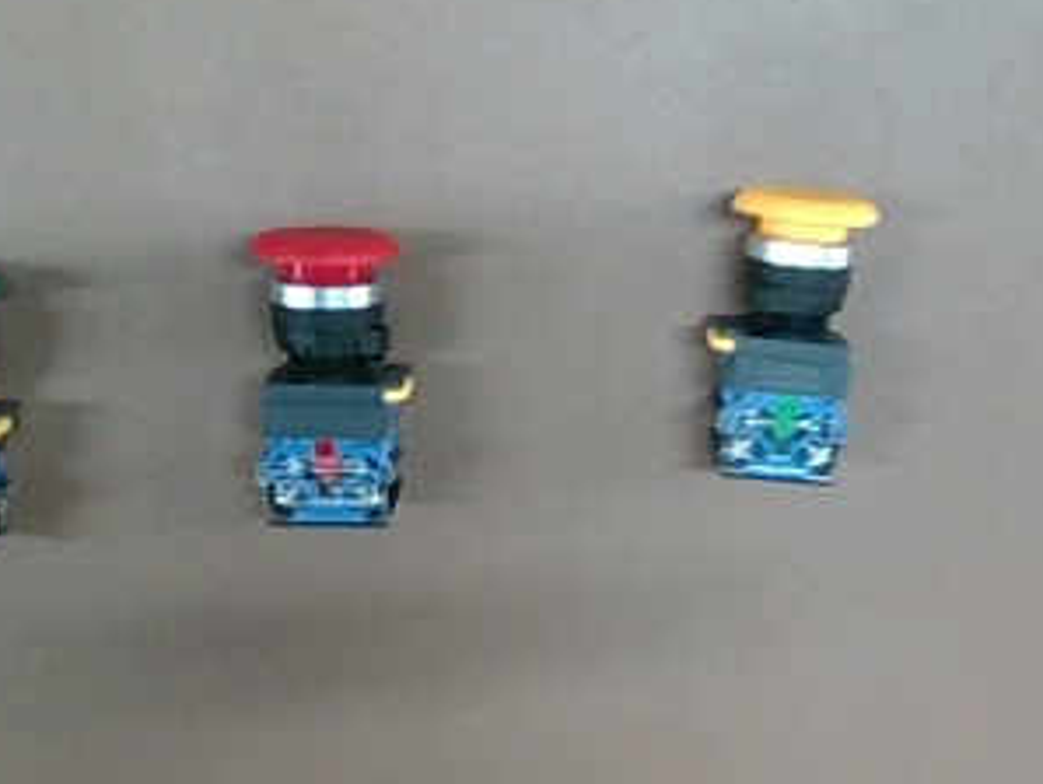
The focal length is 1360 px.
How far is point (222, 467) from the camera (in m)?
0.387
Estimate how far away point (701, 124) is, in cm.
37.2
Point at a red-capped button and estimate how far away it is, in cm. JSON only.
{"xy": [302, 253], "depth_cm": 34.1}
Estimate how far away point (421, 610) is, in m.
0.404
